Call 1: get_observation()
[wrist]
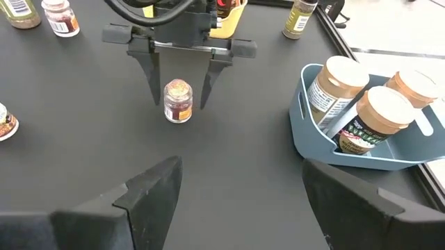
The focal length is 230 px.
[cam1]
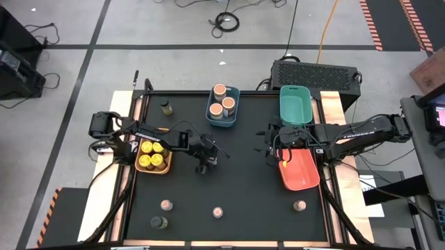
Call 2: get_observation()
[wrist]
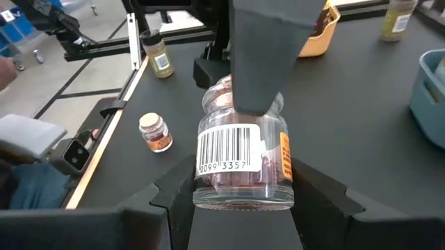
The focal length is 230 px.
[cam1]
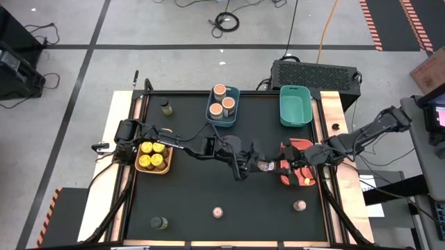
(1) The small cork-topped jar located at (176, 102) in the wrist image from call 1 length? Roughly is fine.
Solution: That's around 65 mm.
